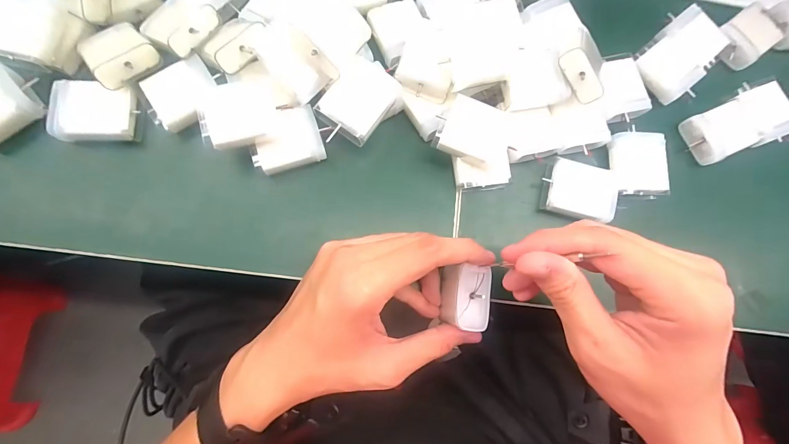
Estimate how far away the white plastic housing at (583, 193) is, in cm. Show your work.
Endpoints: (542, 179), (618, 199)
Actual size ≈ 6.2 cm
Apparent size = √((618 − 542)² + (199 − 179)²) = 79 px
Focal length ≈ 360 px
Distance = focal length × actual size ÷ apparent size = 360 × 6.2 ÷ 79 = 28.3 cm
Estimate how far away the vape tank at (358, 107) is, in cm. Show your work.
Endpoints: (385, 69), (339, 132)
Actual size ≈ 5.6 cm
Apparent size = √((385 − 339)² + (132 − 69)²) = 78 px
Distance = focal length × actual size ÷ apparent size = 360 × 5.6 ÷ 78 = 25.8 cm
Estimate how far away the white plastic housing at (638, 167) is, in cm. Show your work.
Endpoints: (638, 131), (638, 195)
Actual size ≈ 5.1 cm
Apparent size = 195 − 131 = 64 px
Distance = focal length × actual size ÷ apparent size = 360 × 5.1 ÷ 64 = 28.7 cm
